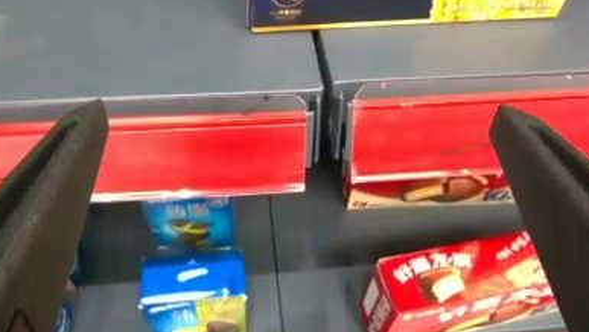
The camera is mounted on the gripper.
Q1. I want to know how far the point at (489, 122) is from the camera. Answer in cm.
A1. 23.2 cm.

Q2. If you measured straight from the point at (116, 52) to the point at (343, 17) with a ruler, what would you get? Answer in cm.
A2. 11.0 cm.

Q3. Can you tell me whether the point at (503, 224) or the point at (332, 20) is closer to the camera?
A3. The point at (332, 20).

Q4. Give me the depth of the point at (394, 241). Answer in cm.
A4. 62.9 cm.

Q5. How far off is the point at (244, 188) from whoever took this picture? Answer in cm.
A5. 23.3 cm.

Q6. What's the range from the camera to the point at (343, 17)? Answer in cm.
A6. 23.9 cm.

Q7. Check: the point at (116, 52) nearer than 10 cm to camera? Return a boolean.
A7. False

